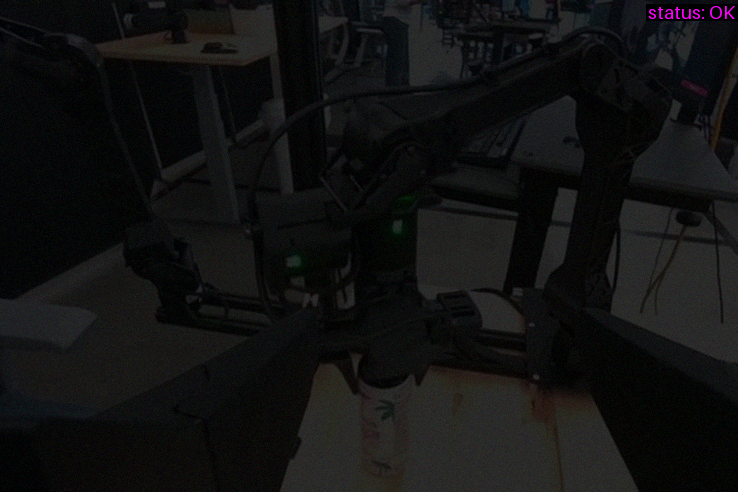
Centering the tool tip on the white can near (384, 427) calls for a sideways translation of 37 mm to the left.
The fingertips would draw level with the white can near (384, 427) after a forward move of 265 mm.
